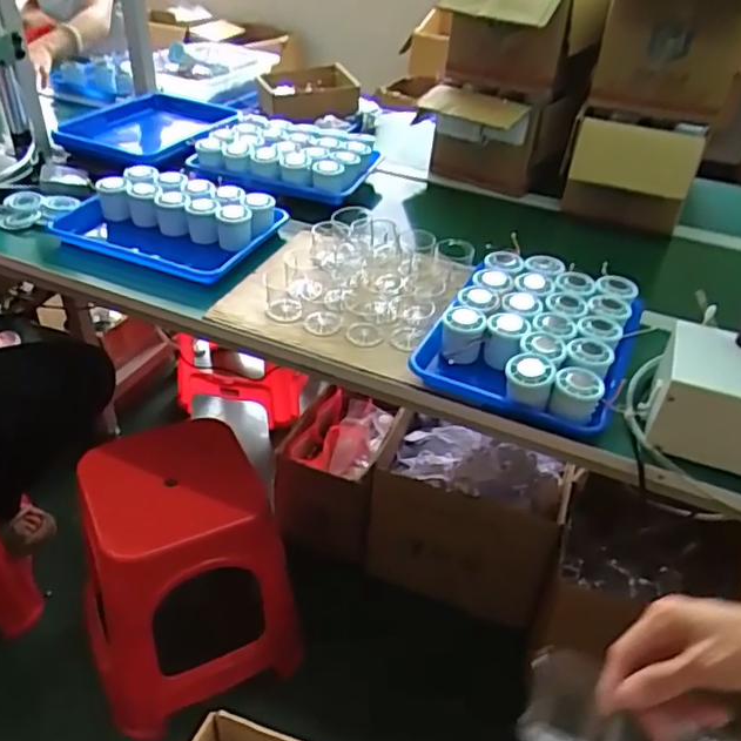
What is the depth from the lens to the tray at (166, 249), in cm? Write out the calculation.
Opposite edges: (49, 225), (266, 241)
True span across the view ≈ 36.9 cm
Span in pixels = √((266 - 49)² + (241 - 225)²) = 218 px
Focal length ≈ 670 px
Distance from the camera = focal length · true span / span in pixels = 670 · 36.9 / 218 = 113.4 cm
